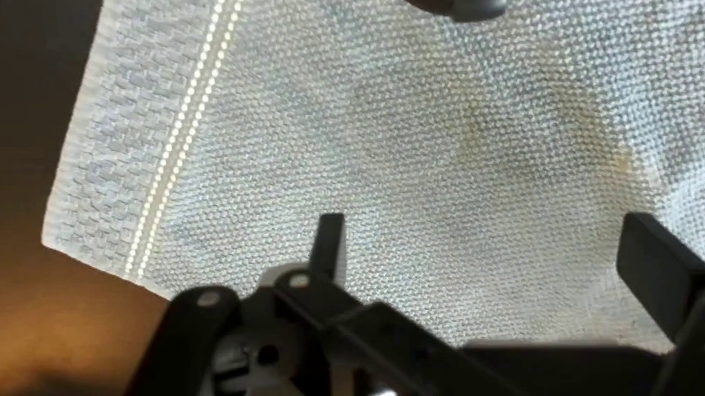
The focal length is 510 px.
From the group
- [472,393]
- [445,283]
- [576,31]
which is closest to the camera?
[472,393]

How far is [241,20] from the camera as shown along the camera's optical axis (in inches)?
10.75

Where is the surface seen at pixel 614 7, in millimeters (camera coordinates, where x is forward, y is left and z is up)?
(252, -136, 99)

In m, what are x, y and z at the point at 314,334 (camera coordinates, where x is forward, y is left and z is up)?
(0.103, 0.007, -0.027)

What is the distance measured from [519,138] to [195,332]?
0.232 meters

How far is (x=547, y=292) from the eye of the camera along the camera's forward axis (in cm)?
33.1

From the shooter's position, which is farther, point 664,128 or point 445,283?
point 445,283

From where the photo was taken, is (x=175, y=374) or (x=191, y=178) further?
(x=191, y=178)

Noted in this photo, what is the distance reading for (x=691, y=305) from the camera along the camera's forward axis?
122 mm

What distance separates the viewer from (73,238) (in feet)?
1.125

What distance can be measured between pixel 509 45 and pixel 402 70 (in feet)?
0.193

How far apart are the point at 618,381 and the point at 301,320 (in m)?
0.061

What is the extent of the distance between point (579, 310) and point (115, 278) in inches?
12.37

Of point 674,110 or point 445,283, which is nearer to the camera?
point 674,110

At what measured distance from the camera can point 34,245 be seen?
0.351 meters

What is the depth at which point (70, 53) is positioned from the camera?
29.1cm

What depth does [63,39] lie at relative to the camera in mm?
287

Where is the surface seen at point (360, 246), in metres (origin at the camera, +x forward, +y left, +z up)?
(0.327, -0.005, -0.031)

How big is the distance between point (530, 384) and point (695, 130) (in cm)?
26.0

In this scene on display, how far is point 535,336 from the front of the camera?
1.134ft

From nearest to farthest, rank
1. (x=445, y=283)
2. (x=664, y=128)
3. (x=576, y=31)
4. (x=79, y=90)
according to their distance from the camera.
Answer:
(x=576, y=31), (x=664, y=128), (x=79, y=90), (x=445, y=283)

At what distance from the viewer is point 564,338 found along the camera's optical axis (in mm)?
345

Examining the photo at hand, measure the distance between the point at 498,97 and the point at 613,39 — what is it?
66 mm
